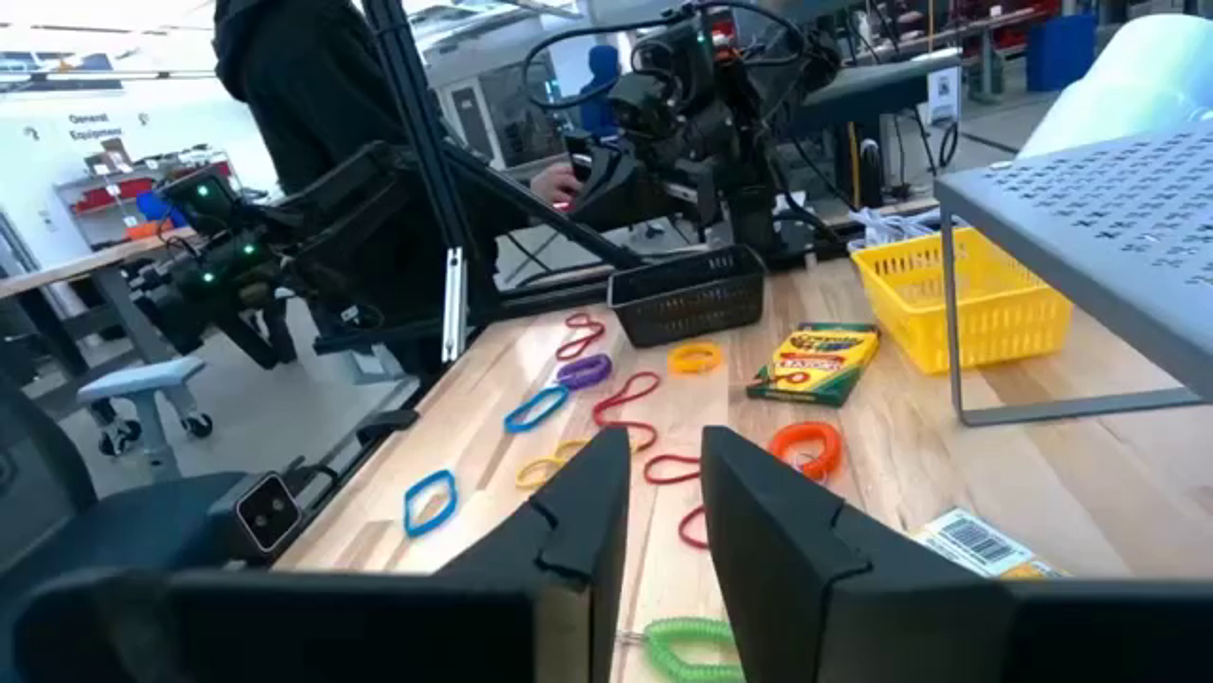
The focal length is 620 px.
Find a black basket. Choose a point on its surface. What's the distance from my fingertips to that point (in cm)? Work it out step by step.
Where the fingertips would meet: pixel (668, 450), depth ≈ 10.9 cm
Black basket: pixel (685, 296), depth ≈ 58.5 cm
Forward = object depth − fingertip depth = 58.5 − 10.9 = 47.6 cm
Right of the fingertips ≈ 6.2 cm
Down from the fingertips ≈ -6.4 cm
Total distance = √(forward² + right² + down²) = √(47.6² + 6.2² + (-6.4)²) = 48.4 cm
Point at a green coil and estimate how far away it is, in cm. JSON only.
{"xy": [688, 628], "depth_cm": 29.3}
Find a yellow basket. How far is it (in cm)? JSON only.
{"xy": [1016, 312], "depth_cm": 38.5}
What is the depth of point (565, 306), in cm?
79.9
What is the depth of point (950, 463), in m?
0.35
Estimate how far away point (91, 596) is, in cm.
3.4
